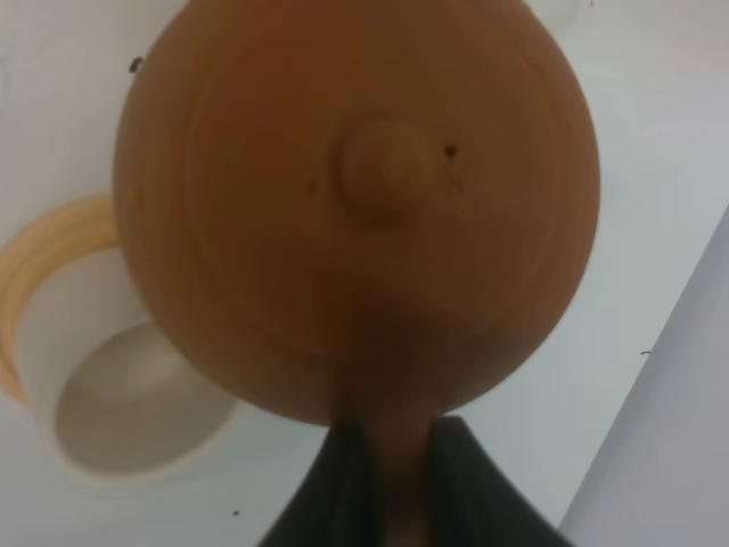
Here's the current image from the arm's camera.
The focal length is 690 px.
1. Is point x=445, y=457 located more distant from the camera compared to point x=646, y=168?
No.
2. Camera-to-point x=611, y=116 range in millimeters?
311 mm.
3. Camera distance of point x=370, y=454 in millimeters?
104 mm.
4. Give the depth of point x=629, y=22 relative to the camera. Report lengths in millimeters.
290 mm.
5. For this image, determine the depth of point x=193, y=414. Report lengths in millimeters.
212 mm.
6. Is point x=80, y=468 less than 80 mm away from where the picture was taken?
No.
